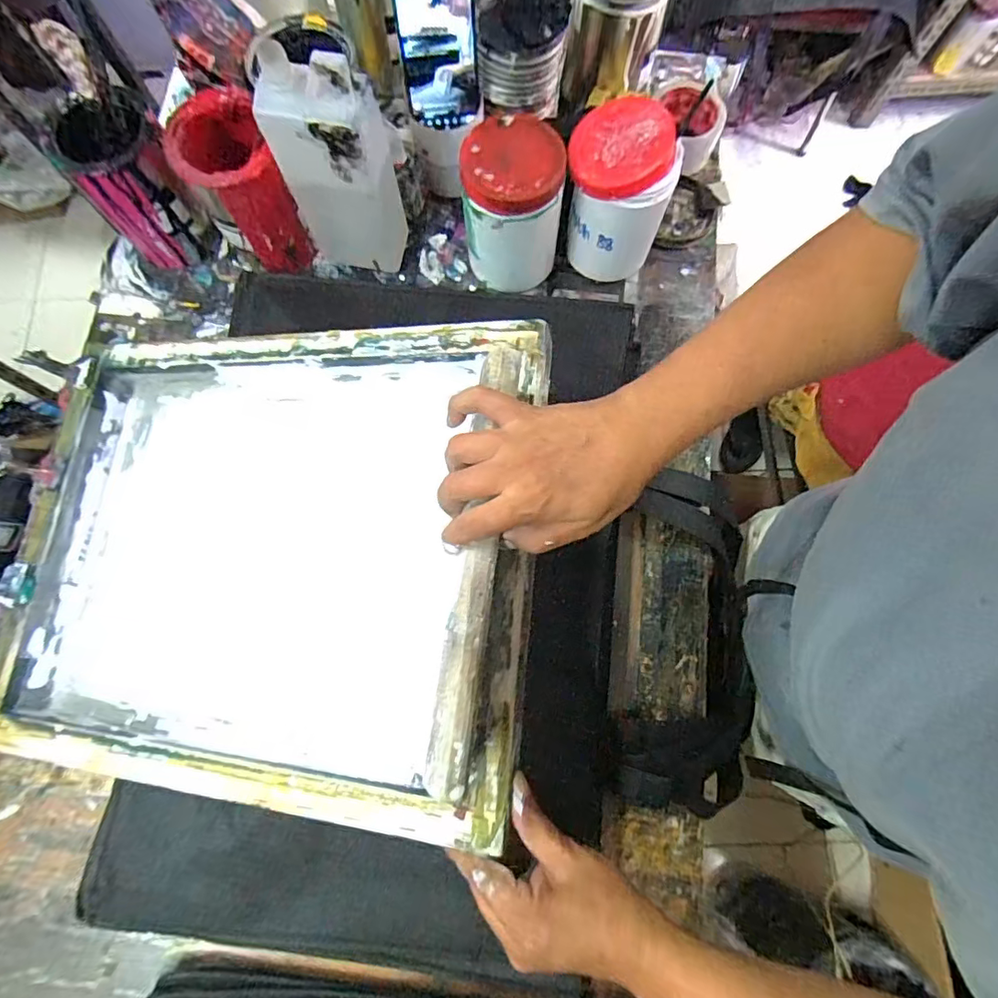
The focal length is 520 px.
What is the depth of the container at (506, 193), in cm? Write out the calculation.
Endpoints: (513, 115), (513, 292)
Real size ≈ 18.9 cm
Size in pixels = 292 − 115 = 177 px
Depth = focal length × real size ÷ size in pixels = 520 × 18.9 ÷ 177 = 55.5 cm
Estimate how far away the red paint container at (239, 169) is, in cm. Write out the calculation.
Endpoints: (199, 90), (278, 273)
Real size ≈ 21.8 cm
Size in pixels = √((278 − 199)² + (273 − 90)²) = 199 px
Depth = focal length × real size ÷ size in pixels = 520 × 21.8 ÷ 199 = 57.0 cm
